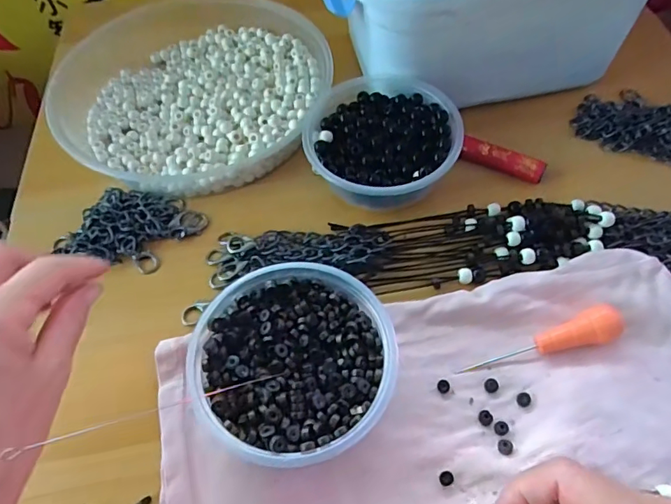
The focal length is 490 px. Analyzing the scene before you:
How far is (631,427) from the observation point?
27.5 cm

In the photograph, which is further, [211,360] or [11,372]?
[211,360]

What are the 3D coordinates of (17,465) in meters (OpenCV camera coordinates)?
(-0.138, 0.092, 0.214)

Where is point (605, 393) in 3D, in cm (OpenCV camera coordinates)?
(15.8, 8.2, 28.5)

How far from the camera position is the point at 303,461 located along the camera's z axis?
240 mm

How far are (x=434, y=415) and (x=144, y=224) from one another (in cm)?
24.0

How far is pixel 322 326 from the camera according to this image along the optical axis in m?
0.284

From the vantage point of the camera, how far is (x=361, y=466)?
0.267 metres

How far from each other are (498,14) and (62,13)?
46.9 cm

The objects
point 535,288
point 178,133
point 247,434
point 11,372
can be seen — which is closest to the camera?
point 11,372

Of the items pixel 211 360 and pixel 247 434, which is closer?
pixel 247 434

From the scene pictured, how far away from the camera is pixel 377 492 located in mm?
262

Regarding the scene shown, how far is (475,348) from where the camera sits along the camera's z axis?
1.006ft

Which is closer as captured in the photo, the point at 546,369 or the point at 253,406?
the point at 253,406

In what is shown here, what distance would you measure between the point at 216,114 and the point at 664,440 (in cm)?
37.8

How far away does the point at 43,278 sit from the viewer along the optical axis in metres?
0.246

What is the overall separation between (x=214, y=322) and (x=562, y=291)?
21.6 cm

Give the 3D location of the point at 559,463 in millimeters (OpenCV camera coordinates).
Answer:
(104, 98, 227)

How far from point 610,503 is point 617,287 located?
0.145 m

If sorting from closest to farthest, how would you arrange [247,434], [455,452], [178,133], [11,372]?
[11,372]
[247,434]
[455,452]
[178,133]

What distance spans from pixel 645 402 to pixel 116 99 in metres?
0.458

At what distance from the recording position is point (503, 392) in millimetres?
292

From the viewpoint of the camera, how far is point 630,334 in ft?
0.984
